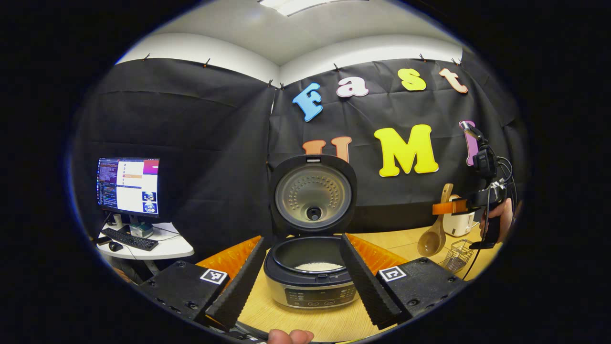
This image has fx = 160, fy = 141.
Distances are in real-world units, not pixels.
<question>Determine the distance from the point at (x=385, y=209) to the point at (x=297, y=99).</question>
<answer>Approx. 1.074 m</answer>
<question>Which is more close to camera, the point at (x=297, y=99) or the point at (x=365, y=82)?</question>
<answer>The point at (x=365, y=82)</answer>
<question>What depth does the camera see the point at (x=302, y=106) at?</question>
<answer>Approx. 1.046 m</answer>
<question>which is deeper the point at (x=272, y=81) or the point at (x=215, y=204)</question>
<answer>The point at (x=272, y=81)</answer>
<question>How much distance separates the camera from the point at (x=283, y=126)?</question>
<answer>Approx. 1.084 m</answer>
